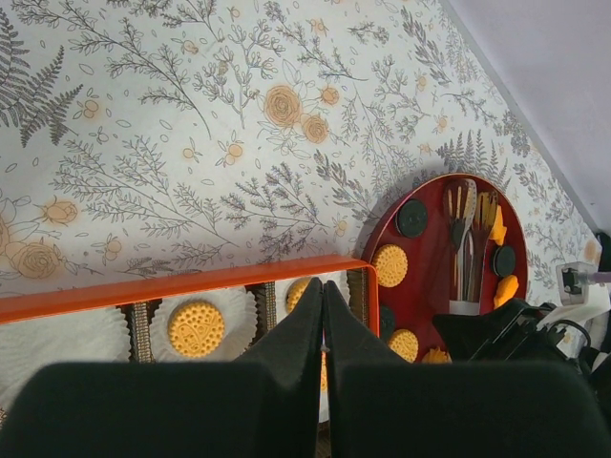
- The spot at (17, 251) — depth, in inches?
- About 12.1 in
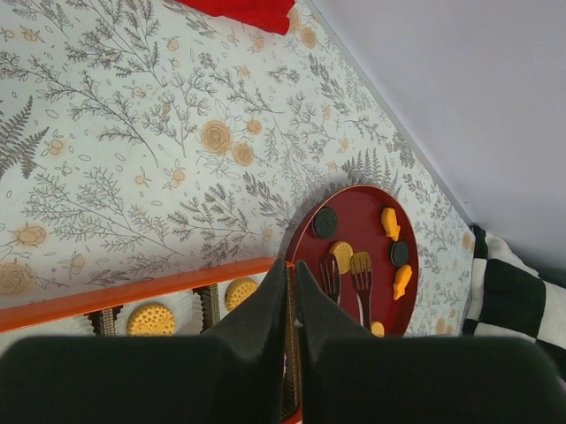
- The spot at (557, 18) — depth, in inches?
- About 16.0 in
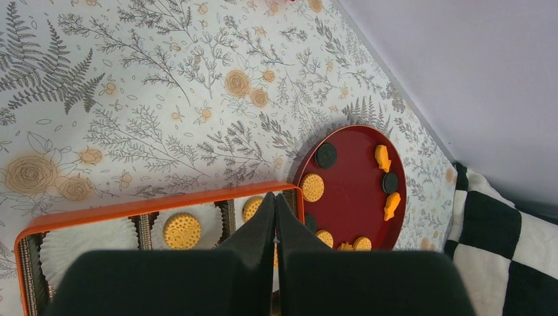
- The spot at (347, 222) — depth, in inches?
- About 21.5 in
